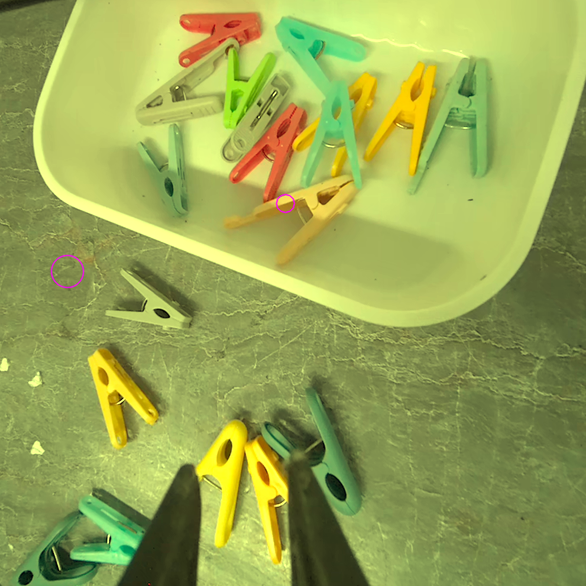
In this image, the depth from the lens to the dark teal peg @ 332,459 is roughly 7.8 inches.
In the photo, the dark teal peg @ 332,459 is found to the right of the gripper.
